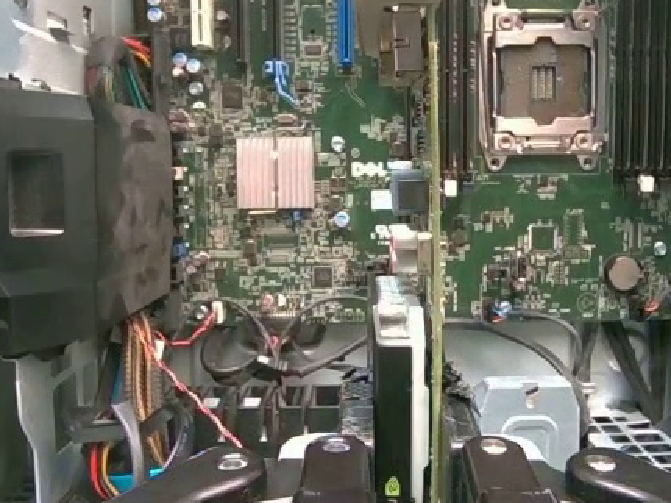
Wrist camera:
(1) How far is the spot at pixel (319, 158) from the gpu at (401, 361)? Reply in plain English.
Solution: Straight-line distance, the spot at pixel (319, 158) to the gpu at (401, 361): 24.9 centimeters.
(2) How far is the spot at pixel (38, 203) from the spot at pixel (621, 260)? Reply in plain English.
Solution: Straight-line distance, the spot at pixel (38, 203) to the spot at pixel (621, 260): 31.0 centimeters.
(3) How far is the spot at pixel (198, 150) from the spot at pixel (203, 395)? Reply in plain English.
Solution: Straight-line distance, the spot at pixel (198, 150) to the spot at pixel (203, 395): 13.9 centimeters.
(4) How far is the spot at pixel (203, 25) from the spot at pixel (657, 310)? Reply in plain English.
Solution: Straight-line distance, the spot at pixel (203, 25) to the spot at pixel (657, 310): 31.6 centimeters.
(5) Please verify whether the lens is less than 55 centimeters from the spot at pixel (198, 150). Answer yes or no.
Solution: yes
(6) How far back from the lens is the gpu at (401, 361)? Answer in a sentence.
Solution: The gpu at (401, 361) appears at a camera distance of 12.6 centimeters.
